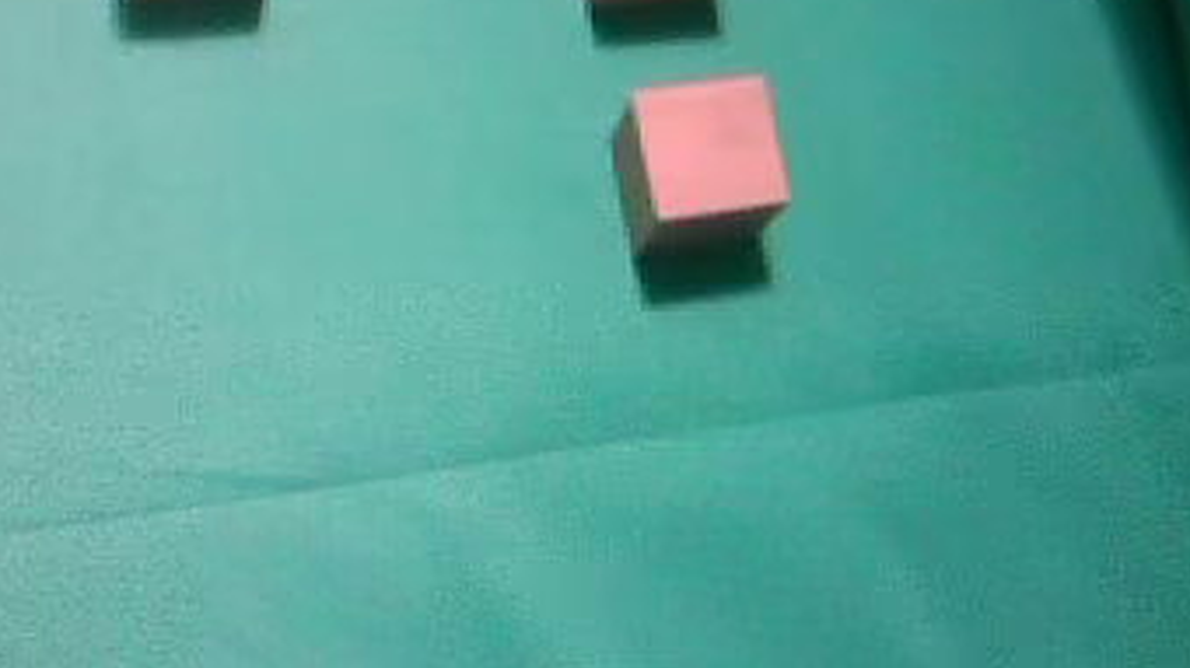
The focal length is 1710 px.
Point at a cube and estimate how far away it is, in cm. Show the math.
Location: (694, 145)
Edges: (621, 177), (780, 150)
Size in pixels = √((780 - 621)² + (177 - 150)²) = 161 px
True size ≈ 3.6 cm
Distance from the camera = focal length × true size / size in pixels = 1710 × 3.6 / 161 = 38.2 cm
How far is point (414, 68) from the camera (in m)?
0.392
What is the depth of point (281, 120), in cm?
38.4
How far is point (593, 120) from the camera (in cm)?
39.8
